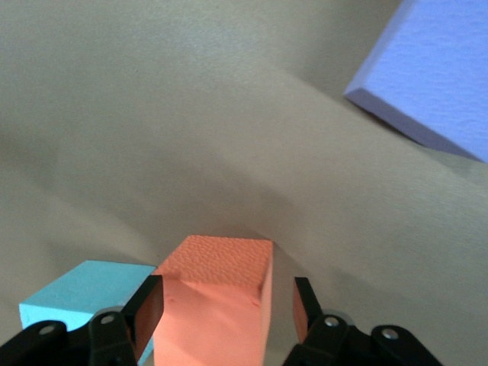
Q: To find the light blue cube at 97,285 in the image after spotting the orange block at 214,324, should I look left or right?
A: left
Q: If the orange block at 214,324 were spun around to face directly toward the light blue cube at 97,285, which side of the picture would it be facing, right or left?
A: left
